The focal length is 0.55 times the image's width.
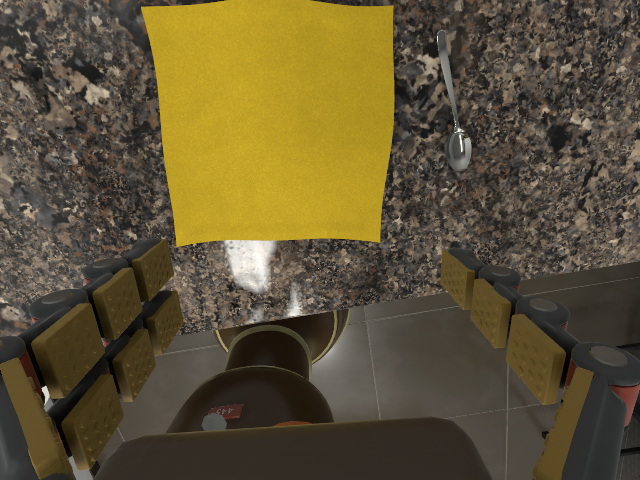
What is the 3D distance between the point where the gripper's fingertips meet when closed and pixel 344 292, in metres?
0.283

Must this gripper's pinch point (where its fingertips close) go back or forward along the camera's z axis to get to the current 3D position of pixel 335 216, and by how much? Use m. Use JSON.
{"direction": "forward", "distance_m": 0.239}

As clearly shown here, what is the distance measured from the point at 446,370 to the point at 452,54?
154.1 cm

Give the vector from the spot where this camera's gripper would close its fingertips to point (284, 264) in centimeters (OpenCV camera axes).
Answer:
(-3.7, 1.2, 26.1)

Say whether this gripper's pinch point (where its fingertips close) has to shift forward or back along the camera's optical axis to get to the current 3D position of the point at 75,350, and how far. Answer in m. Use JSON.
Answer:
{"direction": "back", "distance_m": 0.069}

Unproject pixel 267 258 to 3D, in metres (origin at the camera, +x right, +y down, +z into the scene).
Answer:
(-0.062, 0.022, 0.426)

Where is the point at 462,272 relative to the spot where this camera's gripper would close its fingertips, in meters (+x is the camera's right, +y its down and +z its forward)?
(0.063, -0.004, -0.021)

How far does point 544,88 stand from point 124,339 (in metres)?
0.432

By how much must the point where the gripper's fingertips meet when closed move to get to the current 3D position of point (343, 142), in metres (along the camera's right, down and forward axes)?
(0.030, -0.120, 0.212)

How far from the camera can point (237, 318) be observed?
45.2 cm

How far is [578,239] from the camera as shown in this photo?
1.414 feet

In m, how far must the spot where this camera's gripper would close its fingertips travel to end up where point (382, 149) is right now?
0.252

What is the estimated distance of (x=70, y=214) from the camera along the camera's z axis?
0.400m

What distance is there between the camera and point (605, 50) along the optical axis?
1.187ft

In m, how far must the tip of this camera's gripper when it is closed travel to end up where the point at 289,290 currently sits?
0.278

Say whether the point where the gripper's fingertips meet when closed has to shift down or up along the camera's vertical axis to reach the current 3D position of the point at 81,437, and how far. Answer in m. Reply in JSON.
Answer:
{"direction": "down", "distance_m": 0.038}

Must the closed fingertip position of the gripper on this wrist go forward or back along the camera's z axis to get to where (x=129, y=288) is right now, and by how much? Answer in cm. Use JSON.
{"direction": "back", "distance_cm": 3.9}

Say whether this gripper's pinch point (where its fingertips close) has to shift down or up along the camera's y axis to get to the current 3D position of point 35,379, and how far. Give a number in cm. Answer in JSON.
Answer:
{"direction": "down", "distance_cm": 1.8}

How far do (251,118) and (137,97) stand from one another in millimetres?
115

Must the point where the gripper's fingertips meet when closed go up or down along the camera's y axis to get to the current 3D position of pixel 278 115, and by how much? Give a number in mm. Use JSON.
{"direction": "up", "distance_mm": 145}
